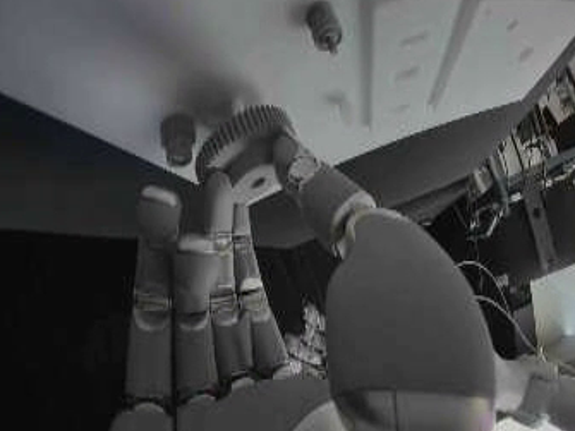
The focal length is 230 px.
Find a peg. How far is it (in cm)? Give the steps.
Location: (177, 139)
Endpoints: (178, 114), (178, 165)
Size in the image = 165 - 114 = 51 px
Actual size ≈ 2.7 cm
Distance from the camera = focal length * actual size / size in the image = 230 * 2.7 / 51 = 12.2 cm
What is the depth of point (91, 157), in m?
0.123
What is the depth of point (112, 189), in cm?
16.6
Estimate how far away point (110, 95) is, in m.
0.090
